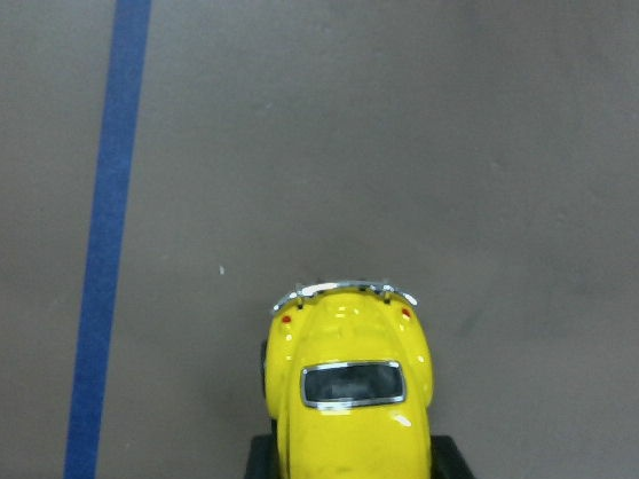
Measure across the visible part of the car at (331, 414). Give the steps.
True span ≈ 4.2 cm
Opposite edges: (269, 415), (426, 414)
Span in pixels = √((426 − 269)² + (415 − 414)²) = 157 px
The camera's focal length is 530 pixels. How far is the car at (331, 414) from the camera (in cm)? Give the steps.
Distance = focal length × true span / span in pixels = 530 × 4.2 / 157 = 14.2 cm
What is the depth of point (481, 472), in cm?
17.3
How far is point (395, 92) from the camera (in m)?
0.159
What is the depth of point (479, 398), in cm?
17.0
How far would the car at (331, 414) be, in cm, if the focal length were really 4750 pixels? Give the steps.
Distance = focal length × true span / span in pixels = 4750 × 4.2 / 157 = 127.1 cm
